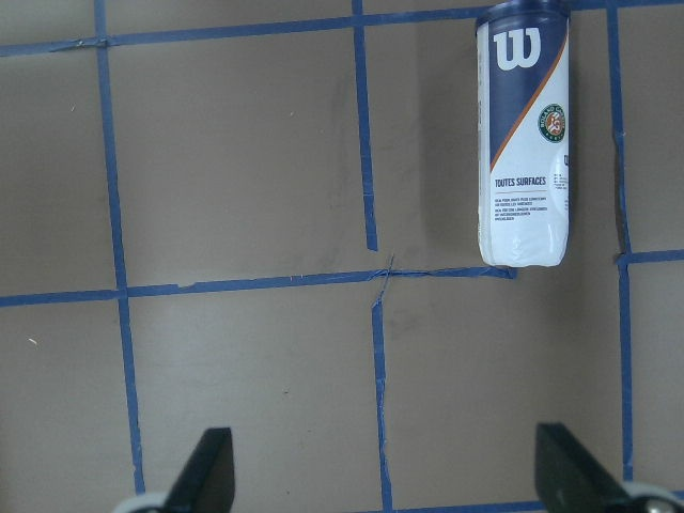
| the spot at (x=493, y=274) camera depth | 47.7 cm |
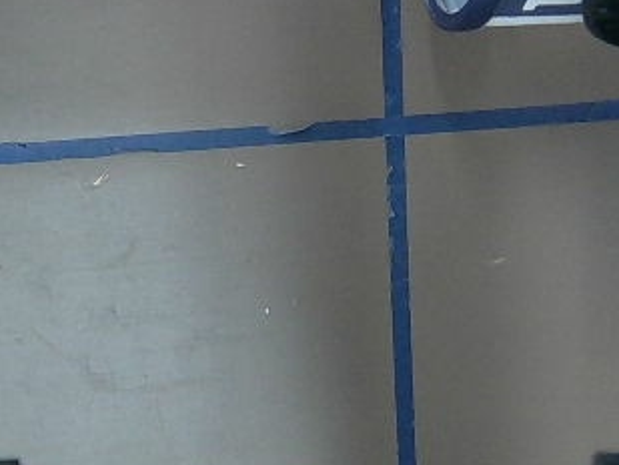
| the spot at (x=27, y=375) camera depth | 49.3 cm |
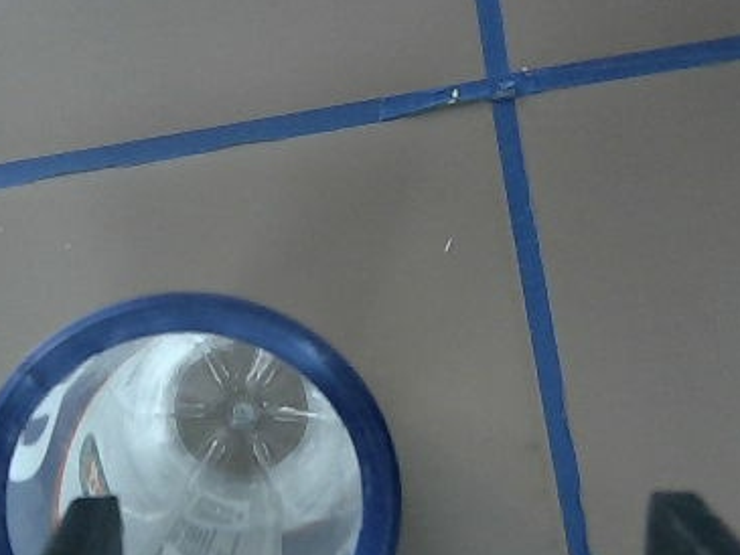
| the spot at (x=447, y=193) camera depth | 39.2 cm |
